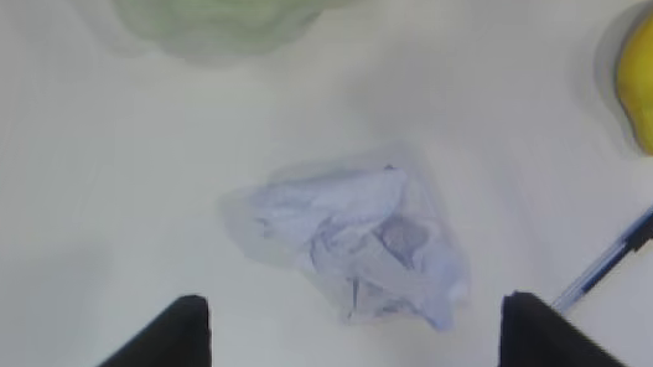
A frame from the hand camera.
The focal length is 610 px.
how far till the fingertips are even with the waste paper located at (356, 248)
19.9 cm
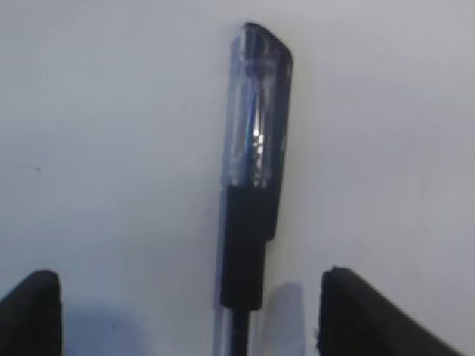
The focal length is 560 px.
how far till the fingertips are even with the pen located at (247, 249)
1.7 cm
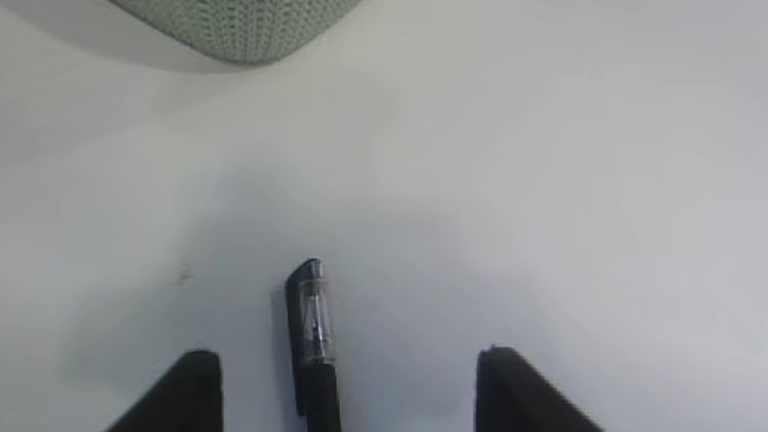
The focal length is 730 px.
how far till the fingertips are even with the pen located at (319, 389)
9.2 cm
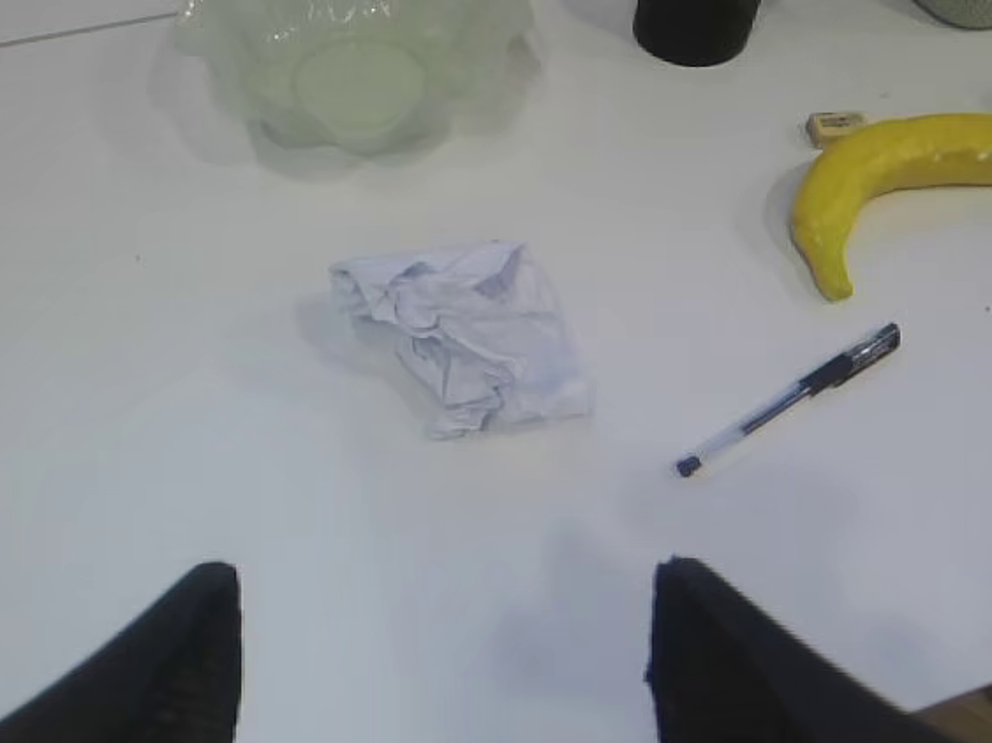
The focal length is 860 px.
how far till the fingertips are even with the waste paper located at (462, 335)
28.2 cm
